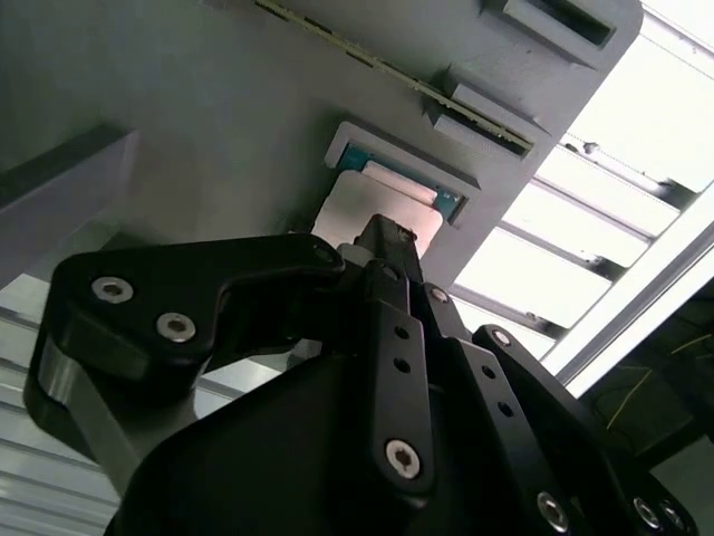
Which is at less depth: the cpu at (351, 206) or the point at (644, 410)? It's the cpu at (351, 206).
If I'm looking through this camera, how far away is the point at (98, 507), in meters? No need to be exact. About 0.33 m.
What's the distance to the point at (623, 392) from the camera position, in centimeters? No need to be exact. Close to 137 cm.
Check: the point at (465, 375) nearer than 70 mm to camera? No
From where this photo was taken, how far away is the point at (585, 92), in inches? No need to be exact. 6 in or so.
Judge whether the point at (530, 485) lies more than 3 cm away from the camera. Yes
